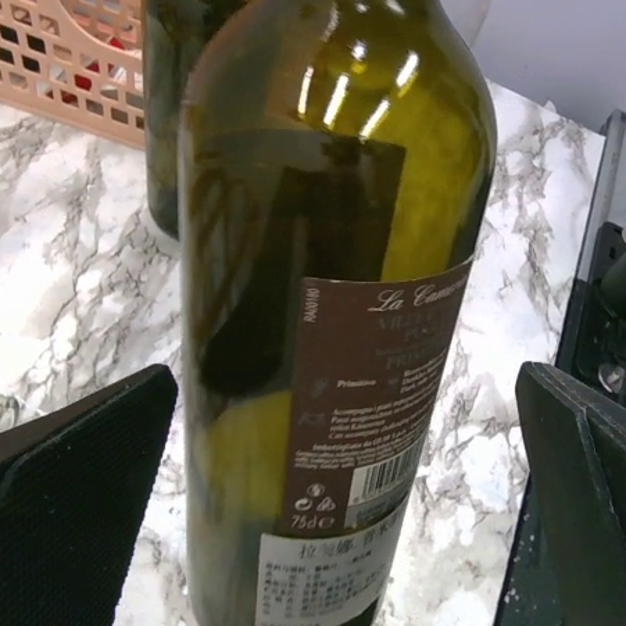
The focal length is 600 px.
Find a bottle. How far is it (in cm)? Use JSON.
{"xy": [336, 128], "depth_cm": 10.9}
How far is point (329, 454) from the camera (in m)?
0.146
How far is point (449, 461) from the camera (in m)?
0.425
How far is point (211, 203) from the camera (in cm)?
11.9
